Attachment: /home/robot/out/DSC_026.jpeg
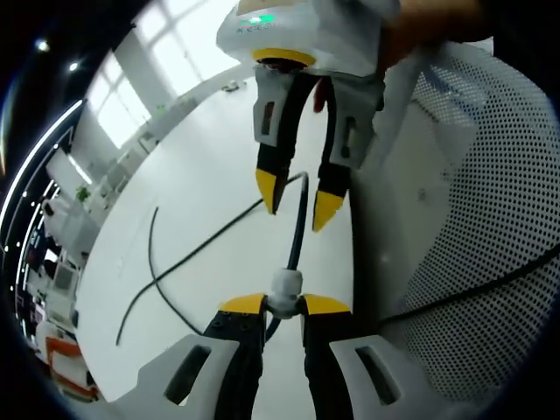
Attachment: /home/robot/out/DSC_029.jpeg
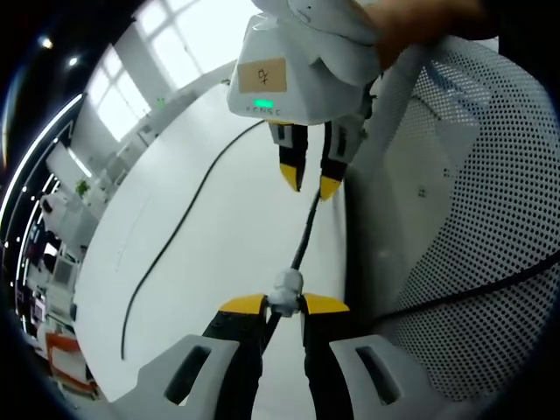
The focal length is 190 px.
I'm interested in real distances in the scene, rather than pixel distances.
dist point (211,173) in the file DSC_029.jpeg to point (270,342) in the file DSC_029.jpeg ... 14.7 inches
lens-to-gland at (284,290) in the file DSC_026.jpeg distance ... 4.3 inches
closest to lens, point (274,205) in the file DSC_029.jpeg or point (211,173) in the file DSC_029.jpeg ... point (274,205) in the file DSC_029.jpeg
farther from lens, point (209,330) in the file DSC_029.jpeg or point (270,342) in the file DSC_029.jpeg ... point (270,342) in the file DSC_029.jpeg
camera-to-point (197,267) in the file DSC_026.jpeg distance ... 11.0 inches
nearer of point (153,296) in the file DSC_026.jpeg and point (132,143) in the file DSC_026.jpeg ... point (153,296) in the file DSC_026.jpeg
